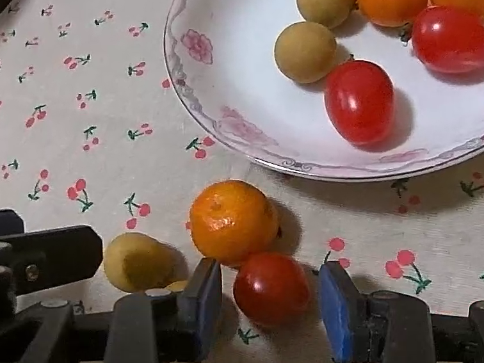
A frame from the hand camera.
Operator: Could a parallel gripper set to 2.5 inches close around the yellowish fruit at [307, 46]?
1: No 2: Yes
Robot: 2
Operator: How far into the scene is the tan longan at [325, 0], counting from the camera?
1: 4.7 inches 2: 8.4 inches
Robot: 2
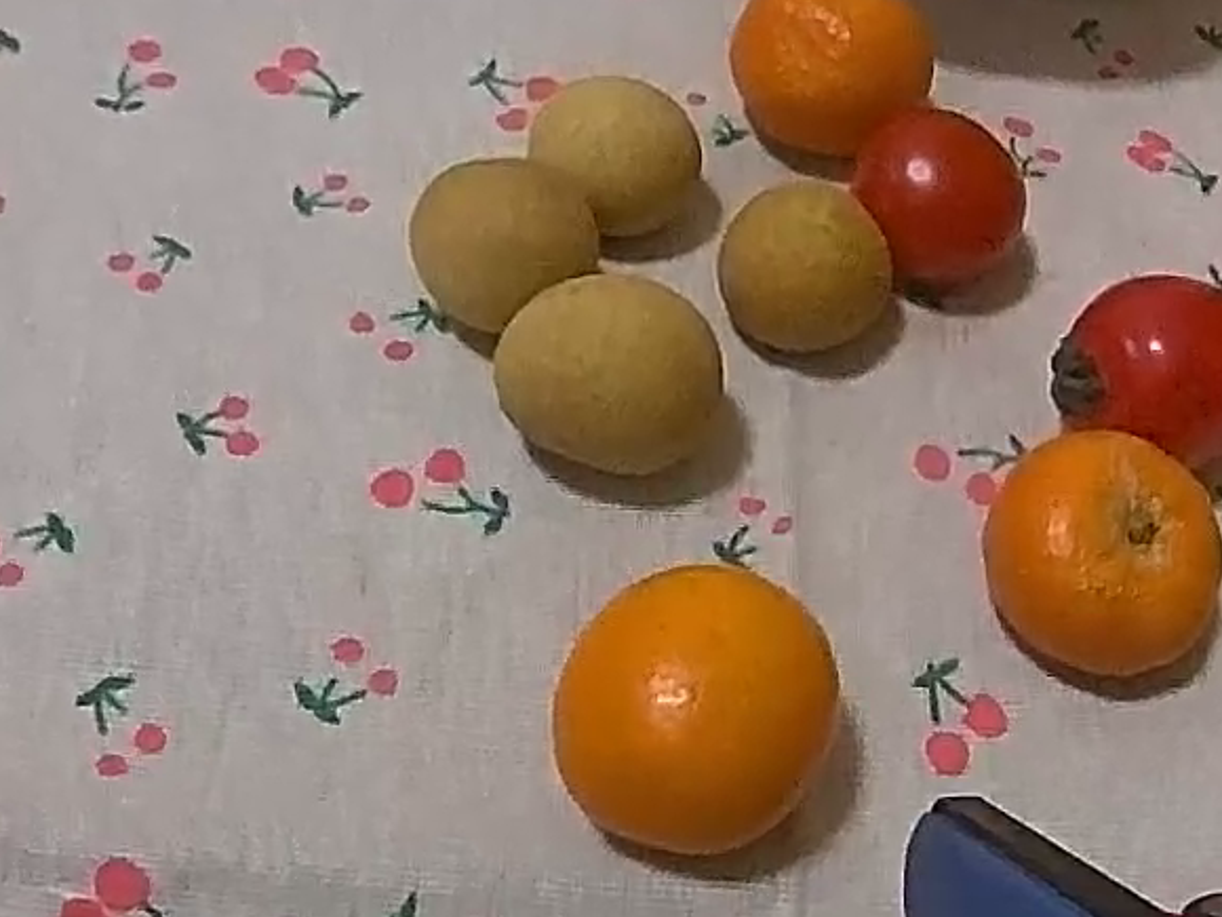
Operator: Could a parallel gripper set to 0.5 inches close around the small orange mandarin at [696, 703]?
1: No 2: Yes
Robot: 1
Operator: How far into the scene is the yellowish fruit at [601, 369], counting from the camera?
1: 14.3 inches 2: 25.3 inches 3: 8.1 inches
Robot: 3
